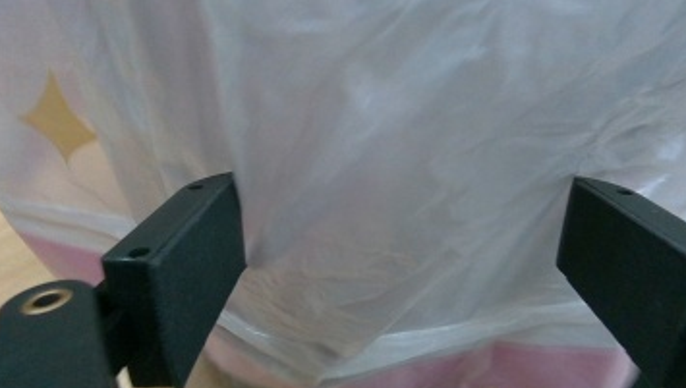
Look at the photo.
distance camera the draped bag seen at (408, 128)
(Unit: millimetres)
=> 90mm
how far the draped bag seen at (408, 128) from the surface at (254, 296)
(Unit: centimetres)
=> 7.4cm
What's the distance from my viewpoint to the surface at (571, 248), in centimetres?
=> 9.4cm
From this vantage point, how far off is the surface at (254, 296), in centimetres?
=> 13.1cm
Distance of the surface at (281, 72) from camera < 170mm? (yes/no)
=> yes
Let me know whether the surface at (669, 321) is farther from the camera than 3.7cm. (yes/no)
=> yes
